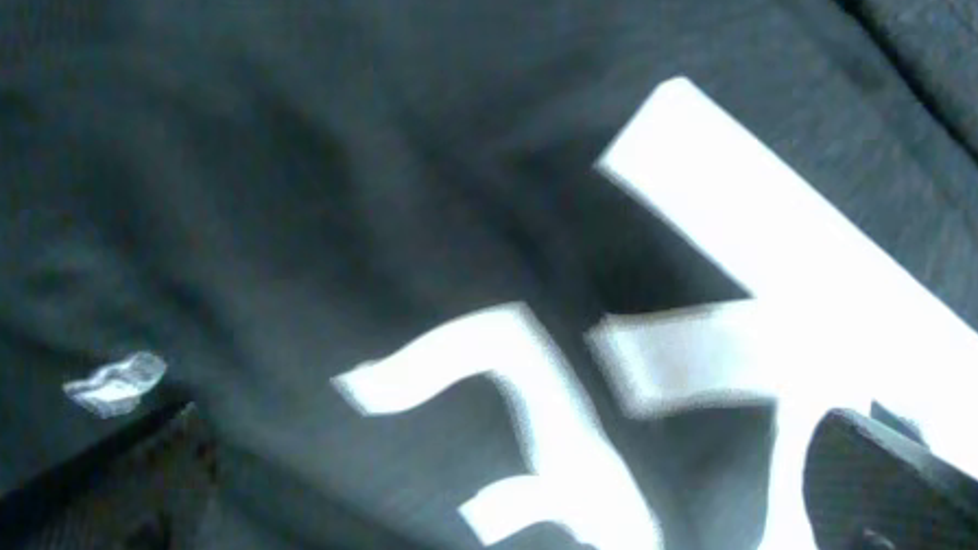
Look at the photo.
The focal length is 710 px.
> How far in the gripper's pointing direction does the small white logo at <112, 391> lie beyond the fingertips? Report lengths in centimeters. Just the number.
4.5
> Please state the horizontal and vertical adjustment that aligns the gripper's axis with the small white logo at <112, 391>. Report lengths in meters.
0.084 to the left, 0.032 down
